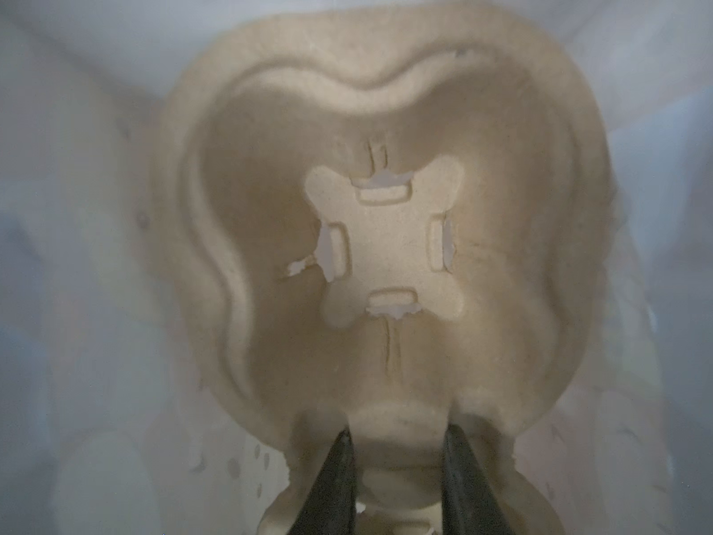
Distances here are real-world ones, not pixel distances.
What's the distance between the point at [398, 116] and the point at [473, 152]?
Approx. 24 mm.
I'd like the distance from the camera to the point at [398, 116].
Approx. 73 mm.
Determine the additional camera distance of the point at [473, 152] over the point at [435, 514].
Approx. 20 mm.
How far away from the viewer does the point at [529, 84] sit?
Approx. 63 mm.
what's the real distance the point at [435, 514] to the point at [312, 135]
Approx. 88 mm.
camera to the point at [399, 488] distance pls
Approx. 67 mm.
does the point at [557, 126] sit further than 100 mm away from the lens
(Y/N)
N.
